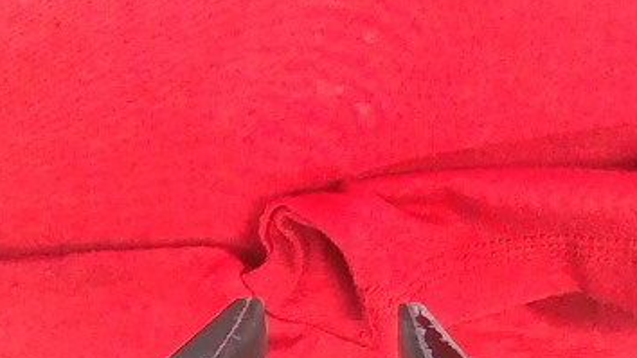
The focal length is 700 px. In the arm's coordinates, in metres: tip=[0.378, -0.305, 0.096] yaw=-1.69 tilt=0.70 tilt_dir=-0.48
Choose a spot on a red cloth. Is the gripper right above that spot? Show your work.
Red cloth: at (519, 49)
Spot straight below the gripper: (273, 238)
Gap right in the image ≈ 0.086 m
Gap up in the image ≈ 0.057 m
Image right, in the arm's axes = (cos(yaw), sin(yaw)) = (cos(-1.69), sin(-1.69)) = (-0.119, -0.993)
Image up, in the arm's axes = (-sin(yaw), cos(yaw)) = (0.993, -0.119)
Move = gap right · image right + gap up · image up = 0.086 · (-0.119, -0.993) + 0.057 · (0.993, -0.119) = (0.046, -0.092) m
New position = tip + move = (0.378, -0.305) + (0.046, -0.092) = (0.424, -0.397) m
Length of the move = √(0.046² + (-0.092)²) = 0.103 m
Lined up (within 0.02 m)? 0.103 ≥ 0.02, so no
